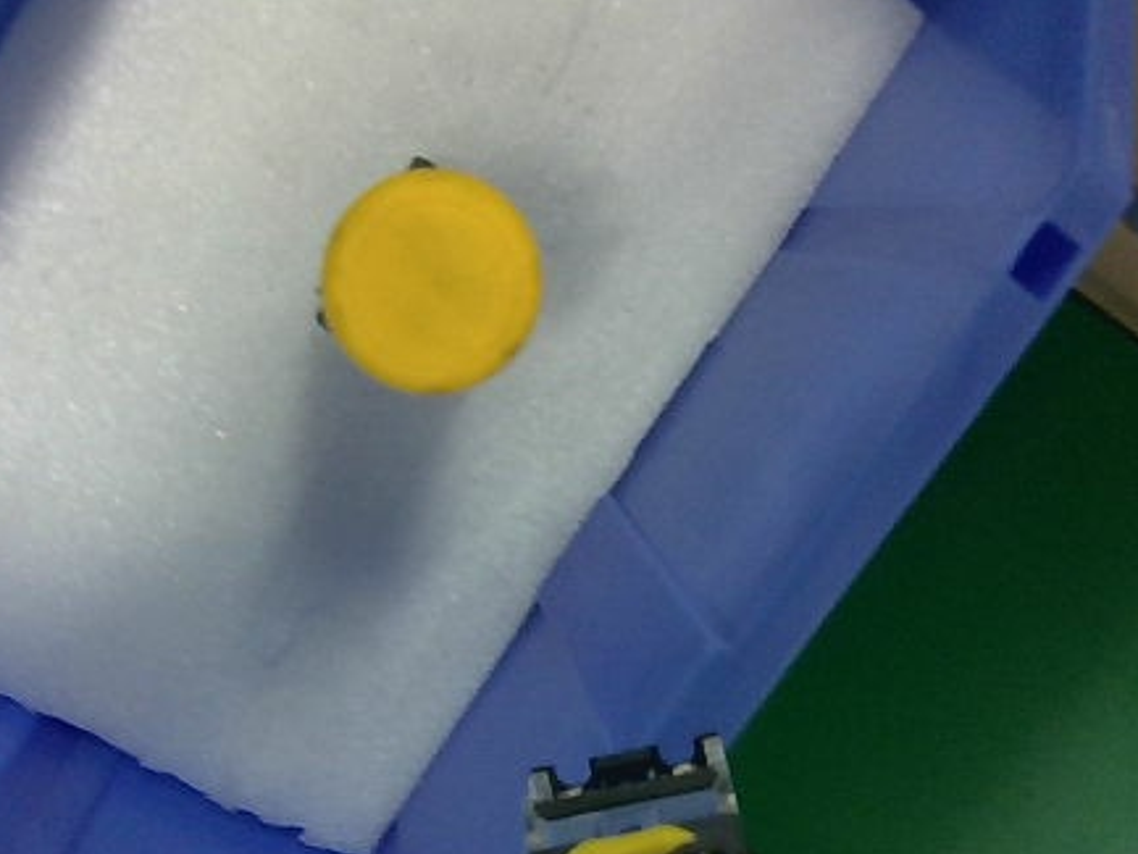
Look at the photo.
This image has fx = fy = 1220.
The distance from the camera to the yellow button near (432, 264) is 0.209 m.
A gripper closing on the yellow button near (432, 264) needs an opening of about 0.038 m.
